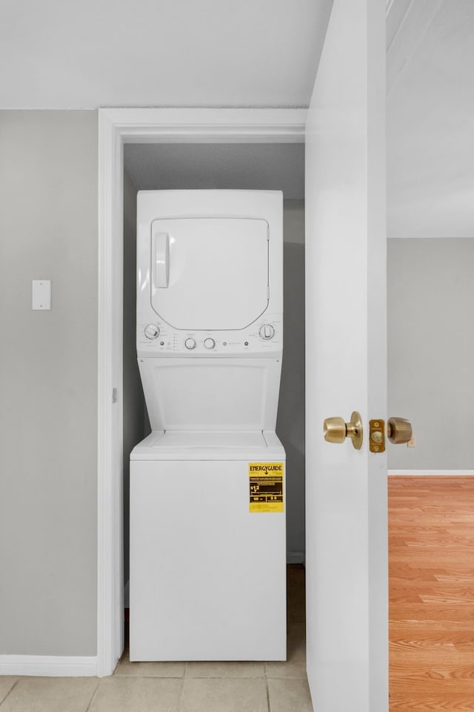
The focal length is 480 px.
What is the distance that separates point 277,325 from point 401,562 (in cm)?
171

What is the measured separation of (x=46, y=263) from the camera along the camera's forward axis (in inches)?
76.4

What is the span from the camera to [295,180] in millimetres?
2711

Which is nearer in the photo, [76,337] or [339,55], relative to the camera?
[339,55]

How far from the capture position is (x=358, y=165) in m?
0.94

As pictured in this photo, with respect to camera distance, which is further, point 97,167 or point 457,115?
point 457,115

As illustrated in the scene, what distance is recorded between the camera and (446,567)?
9.18 feet

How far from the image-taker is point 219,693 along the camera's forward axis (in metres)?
1.77

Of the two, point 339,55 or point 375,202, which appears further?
point 339,55

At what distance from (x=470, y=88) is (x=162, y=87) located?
132 cm

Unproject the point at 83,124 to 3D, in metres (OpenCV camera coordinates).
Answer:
(-0.61, -0.92, 1.92)

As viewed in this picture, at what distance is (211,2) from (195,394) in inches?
58.9

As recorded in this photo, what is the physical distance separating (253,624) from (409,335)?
144 inches

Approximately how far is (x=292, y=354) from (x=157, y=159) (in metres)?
1.37

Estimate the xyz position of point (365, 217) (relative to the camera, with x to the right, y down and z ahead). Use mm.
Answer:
(238, -256, 895)

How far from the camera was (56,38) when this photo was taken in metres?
1.50

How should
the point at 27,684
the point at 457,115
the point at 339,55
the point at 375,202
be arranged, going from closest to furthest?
the point at 375,202, the point at 339,55, the point at 27,684, the point at 457,115

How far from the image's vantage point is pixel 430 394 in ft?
16.0

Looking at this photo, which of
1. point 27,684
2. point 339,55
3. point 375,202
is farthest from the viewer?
point 27,684

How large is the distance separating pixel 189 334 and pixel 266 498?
78cm

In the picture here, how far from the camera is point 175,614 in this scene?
1.90m

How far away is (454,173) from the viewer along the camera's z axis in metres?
3.16

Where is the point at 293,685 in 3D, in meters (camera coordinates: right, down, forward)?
(0.21, 1.23, 1.81)
